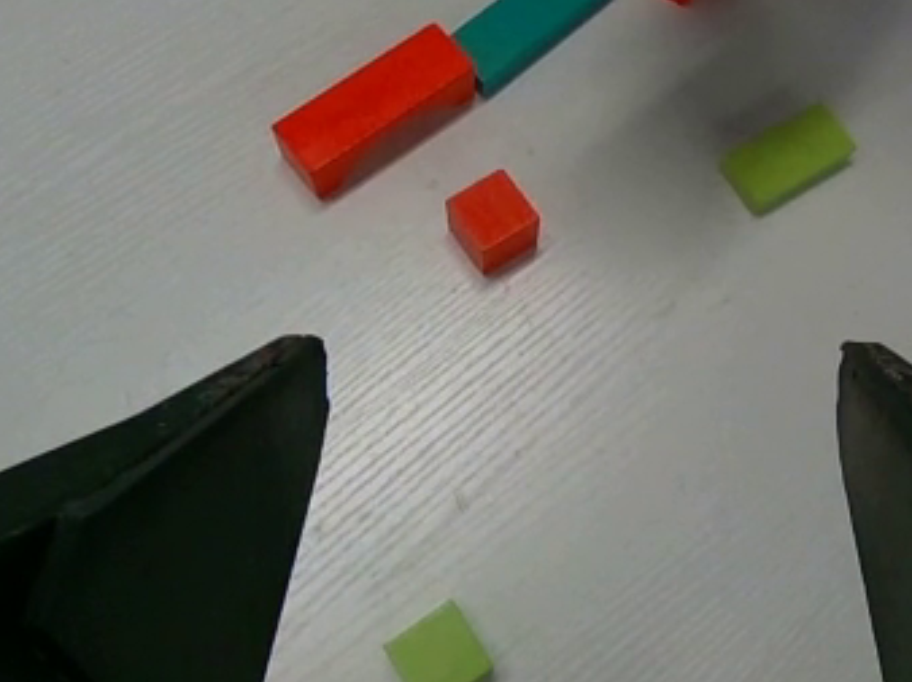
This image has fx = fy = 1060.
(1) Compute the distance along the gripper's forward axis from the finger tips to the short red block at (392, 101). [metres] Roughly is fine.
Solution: 0.21 m
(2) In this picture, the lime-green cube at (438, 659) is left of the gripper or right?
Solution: left
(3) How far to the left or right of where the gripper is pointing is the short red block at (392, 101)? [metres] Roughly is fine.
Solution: left: 0.08 m
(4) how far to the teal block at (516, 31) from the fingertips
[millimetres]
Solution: 298 mm
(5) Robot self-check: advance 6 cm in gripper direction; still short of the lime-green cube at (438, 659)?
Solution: no
